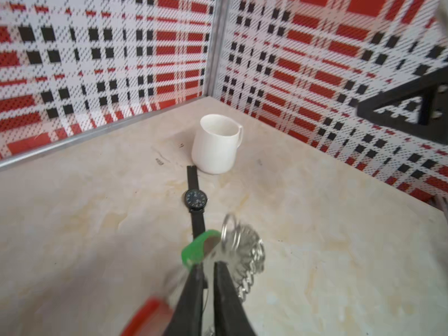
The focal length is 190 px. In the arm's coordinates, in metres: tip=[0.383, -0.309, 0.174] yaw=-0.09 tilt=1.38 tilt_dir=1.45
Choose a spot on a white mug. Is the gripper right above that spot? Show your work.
White mug: at (210, 162)
Going straight down, the gripper lands: below the picture
Error right in the picture ≈ 0.028 m
Error up in the picture ≈ 0.255 m
Picture right, in the arm's axes = (cos(yaw), sin(yaw)) = (cos(-0.09), sin(-0.09)) = (0.996, -0.090)
Picture up, in the arm's axes = (-sin(yaw), cos(yaw)) = (0.090, 0.996)
Move = error right * picture right + error up * picture up = 0.028 * (0.996, -0.090) + 0.255 * (0.090, 0.996) = (0.051, 0.251) m
Target = tip + move = (0.383, -0.309) + (0.051, 0.251) = (0.434, -0.058) m
Distance to move = sqrt(0.051^2 + 0.251^2) = 0.256 m
Lined up (within 0.02 m)? 0.256 >= 0.02, so no
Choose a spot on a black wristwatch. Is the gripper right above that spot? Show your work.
Black wristwatch: at (195, 198)
Going straight down, the gripper lands: below the picture
Error right in the picture ≈ 0.004 m
Error up in the picture ≈ 0.186 m
Picture right, in the arm's axes = (cos(yaw), sin(yaw)) = (cos(-0.09), sin(-0.09)) = (0.996, -0.090)
Picture up, in the arm's axes = (-sin(yaw), cos(yaw)) = (0.090, 0.996)
Move = error right * picture right + error up * picture up = 0.004 * (0.996, -0.090) + 0.186 * (0.090, 0.996) = (0.021, 0.185) m
Target = tip + move = (0.383, -0.309) + (0.021, 0.185) = (0.404, -0.124) m
Distance to move = sqrt(0.021^2 + 0.185^2) = 0.186 m
Lined up (within 0.02 m)? 0.186 >= 0.02, so no
